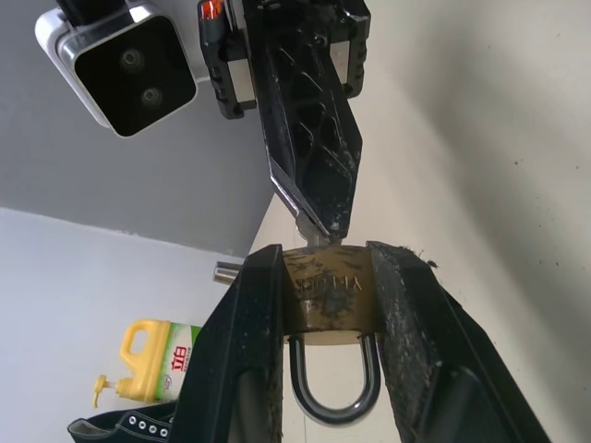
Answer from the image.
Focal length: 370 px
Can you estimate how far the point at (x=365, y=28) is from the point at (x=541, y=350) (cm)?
14.2 cm
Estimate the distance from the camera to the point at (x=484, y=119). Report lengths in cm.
20.5 cm
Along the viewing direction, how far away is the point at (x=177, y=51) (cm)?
13.6 cm
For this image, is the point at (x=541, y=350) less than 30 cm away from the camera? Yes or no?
yes
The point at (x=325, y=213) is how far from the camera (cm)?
9.9 cm
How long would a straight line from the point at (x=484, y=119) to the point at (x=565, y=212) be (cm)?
8.0 cm
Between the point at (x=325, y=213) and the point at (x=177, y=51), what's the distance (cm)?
9.0 cm
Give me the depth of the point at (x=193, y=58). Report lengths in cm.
14.2 cm
